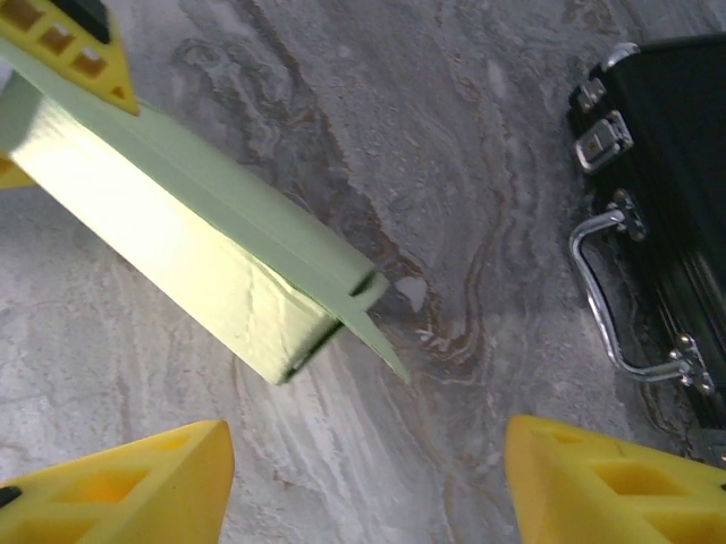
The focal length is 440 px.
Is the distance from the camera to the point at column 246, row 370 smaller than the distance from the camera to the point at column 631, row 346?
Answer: Yes
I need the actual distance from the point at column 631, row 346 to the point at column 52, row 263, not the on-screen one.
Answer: My estimate is 348 millimeters.
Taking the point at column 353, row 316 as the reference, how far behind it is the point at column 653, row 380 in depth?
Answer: My estimate is 116 millimeters.
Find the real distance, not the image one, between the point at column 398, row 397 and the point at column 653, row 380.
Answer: They're about 150 millimeters apart.
